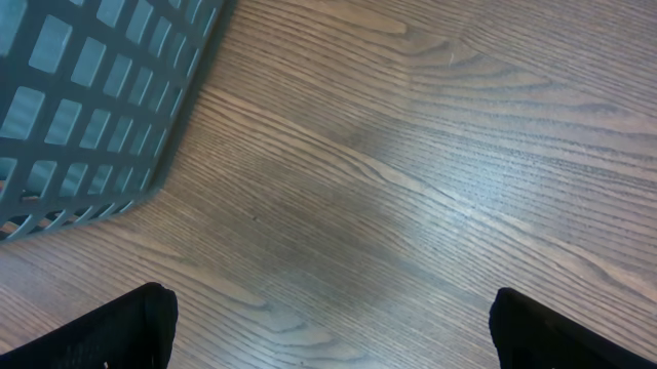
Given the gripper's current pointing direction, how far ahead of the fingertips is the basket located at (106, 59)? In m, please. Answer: 0.133 metres
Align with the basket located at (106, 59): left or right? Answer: left
